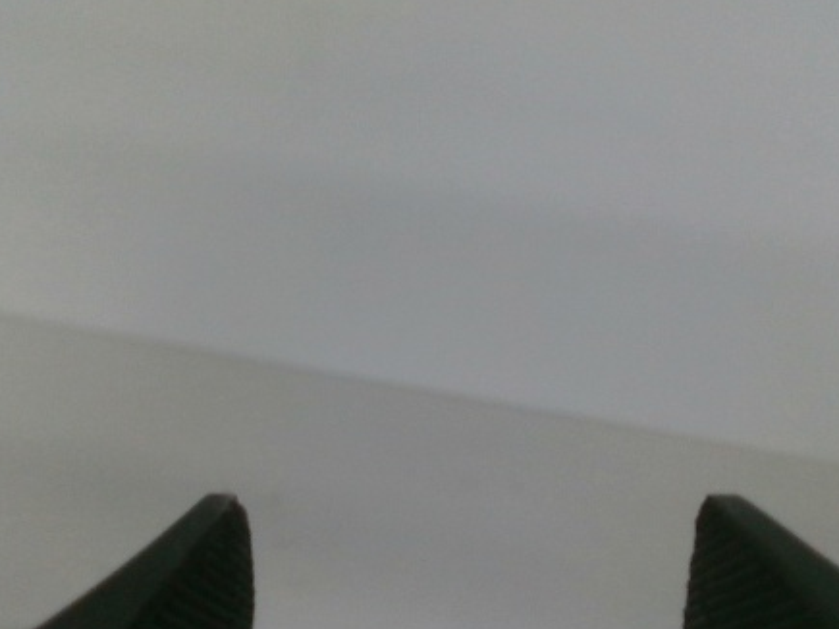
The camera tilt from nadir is 56°.
